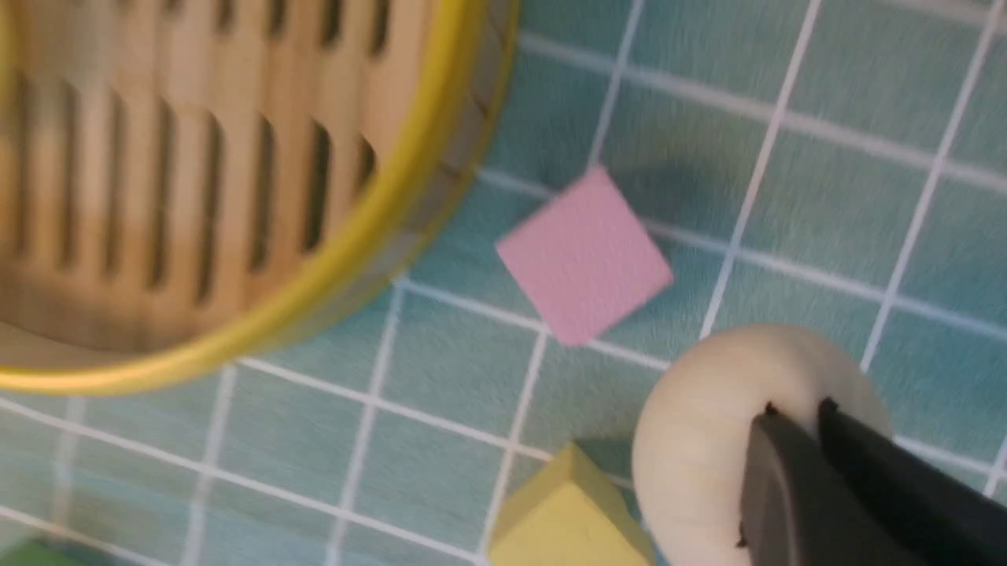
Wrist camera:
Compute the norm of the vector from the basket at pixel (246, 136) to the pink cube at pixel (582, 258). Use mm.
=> Around 99 mm.
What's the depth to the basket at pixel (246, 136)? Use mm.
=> Around 199 mm.
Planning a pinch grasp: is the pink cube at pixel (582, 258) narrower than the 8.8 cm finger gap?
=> Yes.
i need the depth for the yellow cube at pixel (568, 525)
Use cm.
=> Around 19.6 cm.
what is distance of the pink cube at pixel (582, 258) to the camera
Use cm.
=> Around 18.7 cm.
